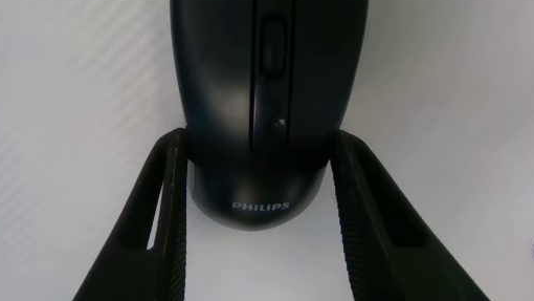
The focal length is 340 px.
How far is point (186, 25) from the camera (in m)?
0.098
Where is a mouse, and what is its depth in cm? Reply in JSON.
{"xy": [269, 21], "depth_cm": 9.4}
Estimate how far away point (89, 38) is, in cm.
12.1
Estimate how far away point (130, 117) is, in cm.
13.8
